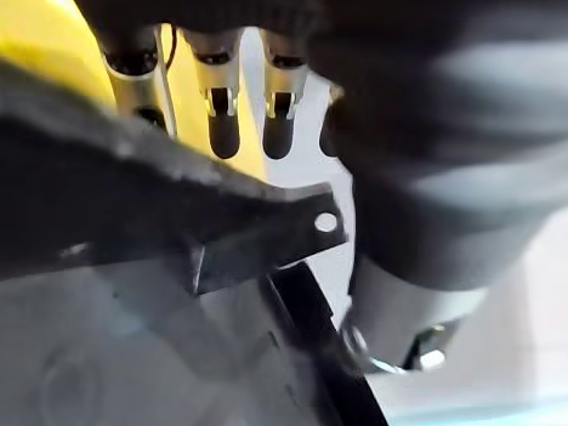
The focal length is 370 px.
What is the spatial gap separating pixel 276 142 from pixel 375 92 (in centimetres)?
14.1

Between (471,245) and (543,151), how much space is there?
0.020m

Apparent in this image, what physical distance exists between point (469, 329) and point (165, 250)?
1.637ft

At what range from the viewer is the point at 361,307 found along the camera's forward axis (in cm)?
8.8

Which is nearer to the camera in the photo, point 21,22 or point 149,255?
point 149,255

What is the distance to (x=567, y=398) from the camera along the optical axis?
462mm

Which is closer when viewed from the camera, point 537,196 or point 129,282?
point 537,196

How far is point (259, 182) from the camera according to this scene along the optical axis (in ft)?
0.358

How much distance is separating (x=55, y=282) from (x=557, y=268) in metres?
0.581

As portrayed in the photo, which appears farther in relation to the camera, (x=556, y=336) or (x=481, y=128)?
(x=556, y=336)

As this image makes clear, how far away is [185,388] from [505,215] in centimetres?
16.4

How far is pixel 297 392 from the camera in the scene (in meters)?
0.128

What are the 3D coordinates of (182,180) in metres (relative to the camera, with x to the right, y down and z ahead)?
(-0.025, -0.008, 0.090)

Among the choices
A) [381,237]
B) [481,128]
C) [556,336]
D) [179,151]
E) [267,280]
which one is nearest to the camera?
[481,128]

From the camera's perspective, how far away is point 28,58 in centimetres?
15.0

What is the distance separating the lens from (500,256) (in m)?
0.086

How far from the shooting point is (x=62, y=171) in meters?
0.083

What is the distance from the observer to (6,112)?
0.076 m

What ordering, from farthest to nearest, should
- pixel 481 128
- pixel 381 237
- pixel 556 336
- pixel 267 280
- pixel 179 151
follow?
1. pixel 556 336
2. pixel 267 280
3. pixel 179 151
4. pixel 381 237
5. pixel 481 128

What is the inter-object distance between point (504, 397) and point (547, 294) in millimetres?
146

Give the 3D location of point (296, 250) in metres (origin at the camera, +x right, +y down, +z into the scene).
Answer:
(0.004, 0.011, 0.111)

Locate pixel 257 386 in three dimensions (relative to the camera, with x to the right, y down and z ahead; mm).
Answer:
(-9, 58, 118)

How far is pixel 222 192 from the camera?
9.5cm
